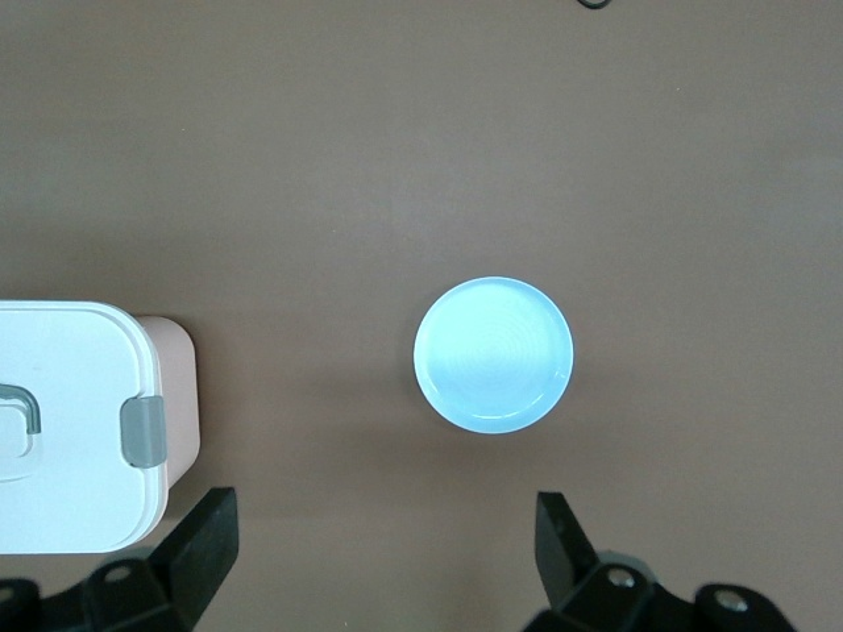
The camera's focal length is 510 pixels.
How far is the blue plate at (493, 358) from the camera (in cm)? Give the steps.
True size: about 18.3 cm
Edge pixels: (414, 354), (572, 354)
Apparent size = 572 - 414 = 158 px
Depth = focal length * true size / apparent size = 510 * 18.3 / 158 = 59.1 cm
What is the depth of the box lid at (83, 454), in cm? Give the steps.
True size: about 23.8 cm
Edge pixels: (83, 303), (83, 551)
Apparent size = 551 - 303 = 248 px
Depth = focal length * true size / apparent size = 510 * 23.8 / 248 = 48.9 cm
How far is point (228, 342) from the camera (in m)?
0.617
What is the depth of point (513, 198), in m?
0.593
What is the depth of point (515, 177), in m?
0.591
